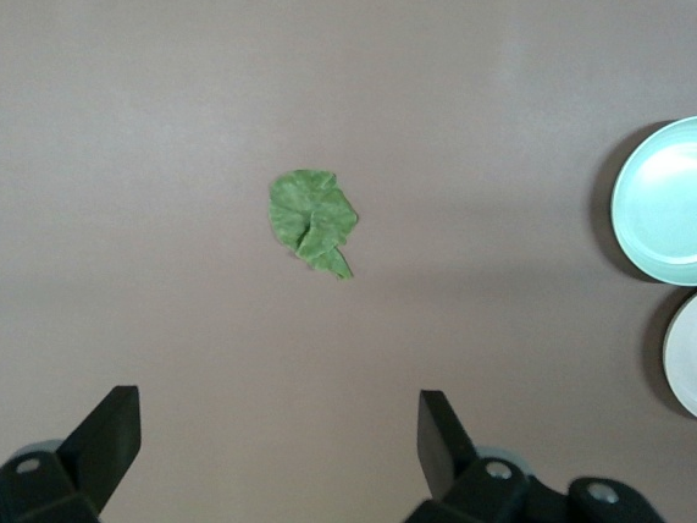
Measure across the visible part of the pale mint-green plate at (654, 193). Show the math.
Physical span ≈ 16.6 cm
Edges: (654, 135), (654, 276)
Span in pixels = 276 - 135 = 141 px
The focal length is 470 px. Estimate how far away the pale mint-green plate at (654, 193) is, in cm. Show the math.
Depth = focal length * physical span / span in pixels = 470 * 16.6 / 141 = 55.3 cm
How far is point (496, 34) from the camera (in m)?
0.547
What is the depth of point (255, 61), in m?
0.558
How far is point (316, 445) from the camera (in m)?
0.622
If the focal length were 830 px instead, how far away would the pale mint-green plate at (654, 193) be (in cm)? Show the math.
Depth = focal length * physical span / span in pixels = 830 * 16.6 / 141 = 97.7 cm
